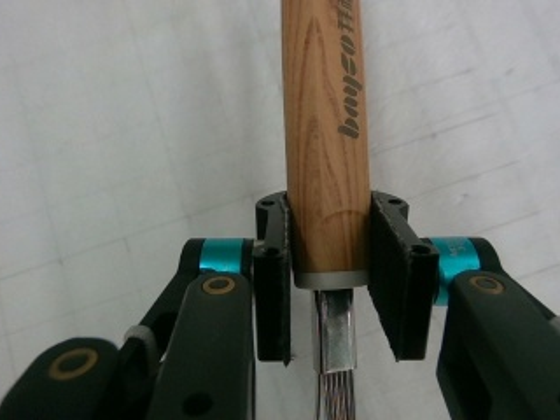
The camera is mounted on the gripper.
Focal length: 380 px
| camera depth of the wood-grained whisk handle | 81 mm |
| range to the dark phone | No dark phone visible |
